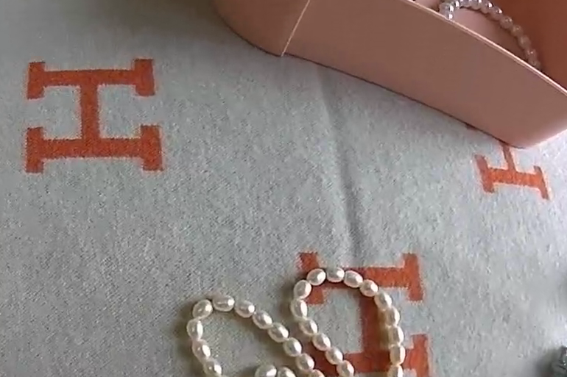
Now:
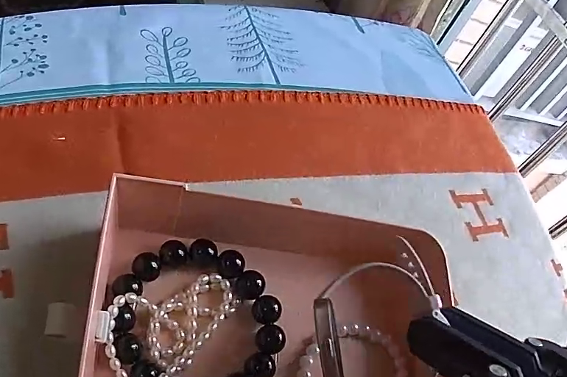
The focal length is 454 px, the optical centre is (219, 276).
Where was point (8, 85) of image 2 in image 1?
out of view
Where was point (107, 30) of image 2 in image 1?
out of view
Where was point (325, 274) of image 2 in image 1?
out of view
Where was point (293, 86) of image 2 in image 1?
out of view
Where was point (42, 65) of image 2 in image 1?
out of view
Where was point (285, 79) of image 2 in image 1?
out of view
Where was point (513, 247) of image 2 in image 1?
out of view
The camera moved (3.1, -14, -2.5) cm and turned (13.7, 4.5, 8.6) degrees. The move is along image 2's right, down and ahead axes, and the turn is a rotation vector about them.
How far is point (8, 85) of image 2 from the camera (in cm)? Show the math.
In image 1: out of view, so can't triangulate
Estimated depth ~ 27.3 cm
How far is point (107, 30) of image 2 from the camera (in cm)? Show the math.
In image 1: out of view, so can't triangulate
Estimated depth ~ 31.2 cm
